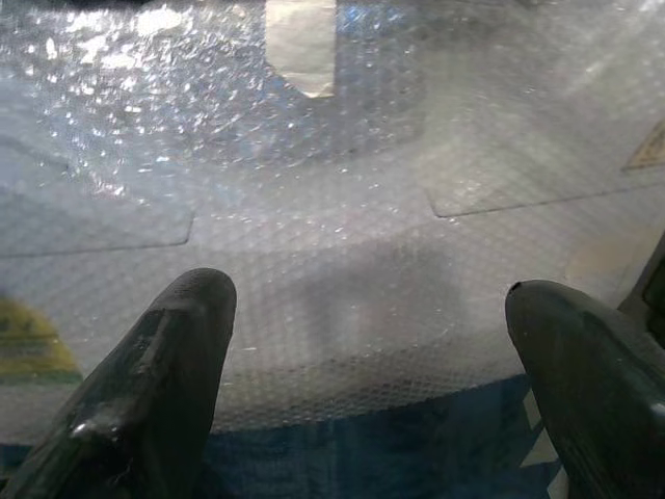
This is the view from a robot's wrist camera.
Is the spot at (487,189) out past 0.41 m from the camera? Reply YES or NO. NO
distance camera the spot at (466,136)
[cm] 24 cm, roughly.
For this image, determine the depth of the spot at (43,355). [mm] 270 mm, roughly.
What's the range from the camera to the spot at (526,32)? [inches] 8 in from the camera.
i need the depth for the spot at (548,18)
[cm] Approximately 21 cm.
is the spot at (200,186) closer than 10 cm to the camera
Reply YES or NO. NO
